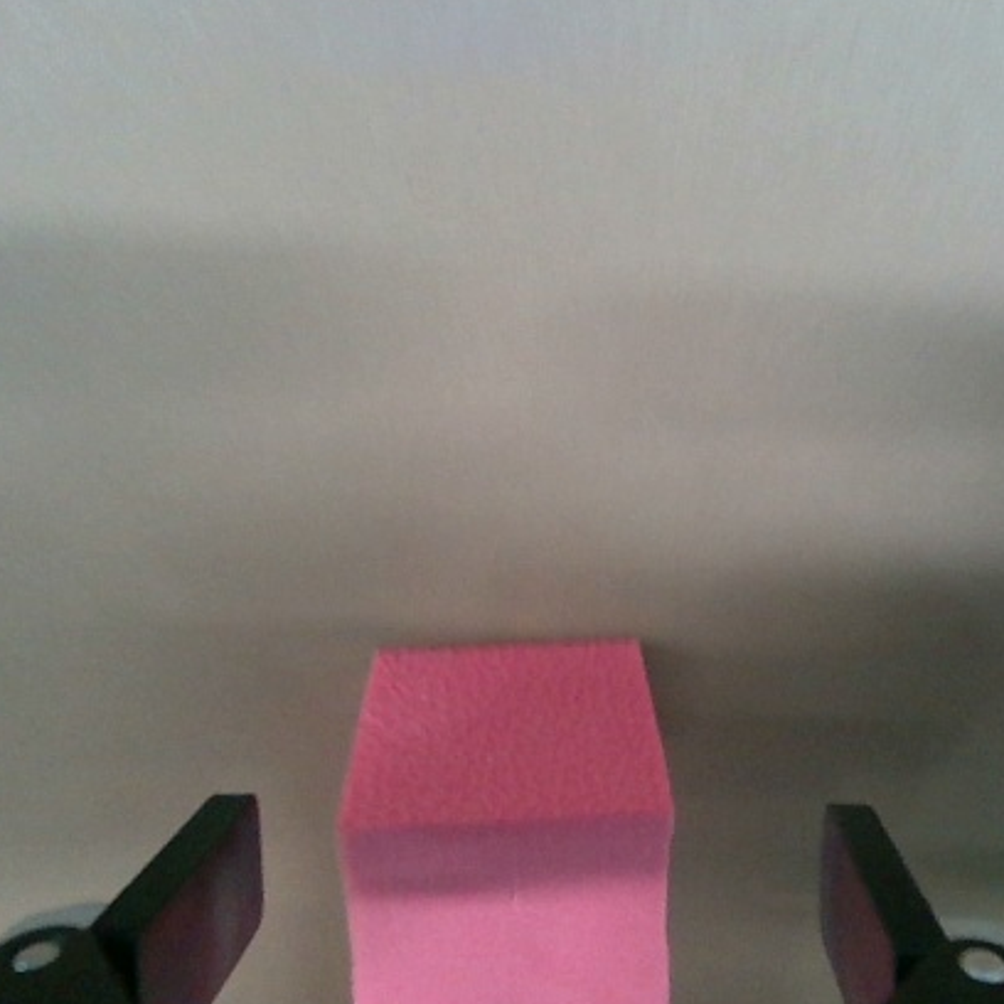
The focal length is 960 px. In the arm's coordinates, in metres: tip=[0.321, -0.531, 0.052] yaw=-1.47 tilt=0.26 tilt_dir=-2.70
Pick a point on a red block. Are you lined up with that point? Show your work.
Red block: at (510, 862)
Where the gripper would land: (543, 851)
Offset right in the image ≈ -0.006 m
Offset up in the image ≈ 0.003 m
Image right, in the arm's axes = (cos(yaw), sin(yaw)) = (cos(-1.47), sin(-1.47)) = (0.101, -0.995)
Image up, in the arm's axes = (-sin(yaw), cos(yaw)) = (0.995, 0.101)
Move = offset right · image right + offset up · image up = -0.006 · (0.101, -0.995) + 0.003 · (0.995, 0.101) = (0.002, 0.006) m
New position = tip + move = (0.321, -0.531) + (0.002, 0.006) = (0.323, -0.525) m
Length of the move = √(0.002² + 0.006²) = 0.006 m
Lined up (within 0.02 m)? 0.006 < 0.02, so yes
